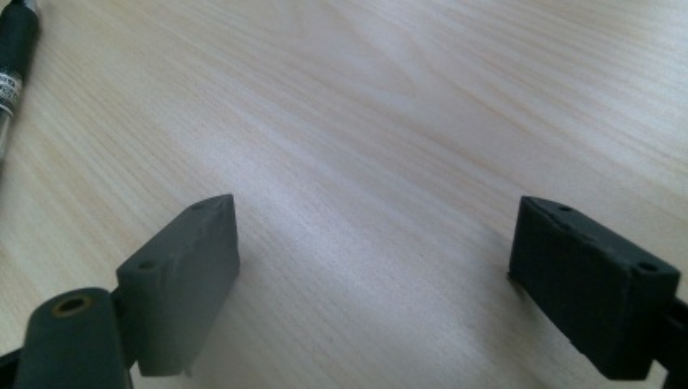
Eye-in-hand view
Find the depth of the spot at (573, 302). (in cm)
7
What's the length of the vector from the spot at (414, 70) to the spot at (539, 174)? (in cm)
6
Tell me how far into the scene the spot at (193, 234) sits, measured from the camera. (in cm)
7
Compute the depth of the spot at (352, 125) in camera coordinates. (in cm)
13
